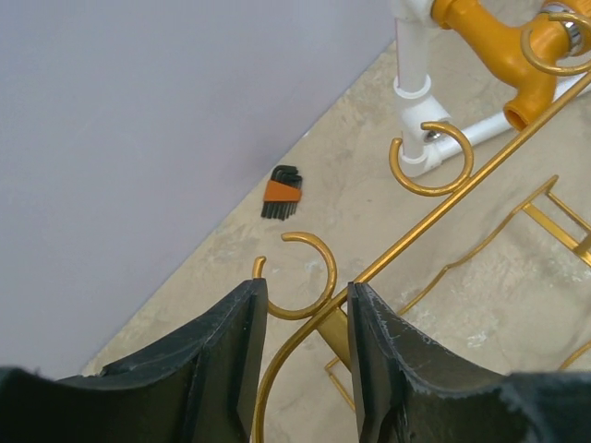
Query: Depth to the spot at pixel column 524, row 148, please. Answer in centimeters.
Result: Somewhere near 48.9 centimeters.
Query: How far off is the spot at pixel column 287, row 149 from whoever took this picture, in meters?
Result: It's about 0.573 meters away.
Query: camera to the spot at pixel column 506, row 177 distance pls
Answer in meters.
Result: Roughly 0.482 meters from the viewpoint.
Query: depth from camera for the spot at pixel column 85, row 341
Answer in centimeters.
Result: The depth is 51.3 centimeters.
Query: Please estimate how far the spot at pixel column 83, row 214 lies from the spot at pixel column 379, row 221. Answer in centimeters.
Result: 33.0 centimeters or so.
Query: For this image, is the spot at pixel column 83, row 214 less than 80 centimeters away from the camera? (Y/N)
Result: Y
